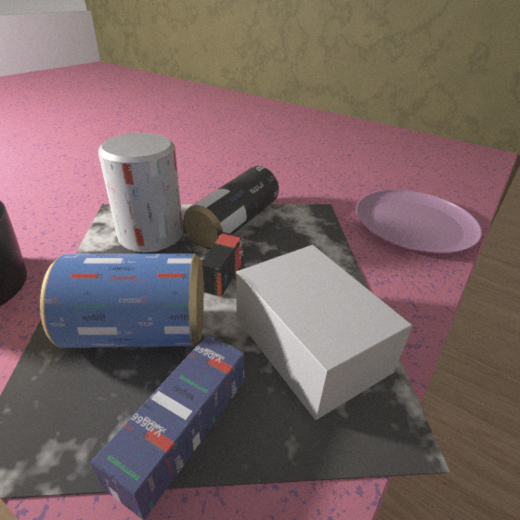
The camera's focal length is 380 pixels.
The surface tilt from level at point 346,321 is 0 deg.
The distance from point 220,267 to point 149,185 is 10.9 cm.
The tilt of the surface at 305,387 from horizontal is 90 deg.
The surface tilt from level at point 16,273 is 85 deg.
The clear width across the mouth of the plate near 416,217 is 15.0 cm.
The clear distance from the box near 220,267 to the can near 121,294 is 1.2 cm.
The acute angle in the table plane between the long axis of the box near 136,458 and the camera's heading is 28 deg.
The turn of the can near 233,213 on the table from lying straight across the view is 59 deg.
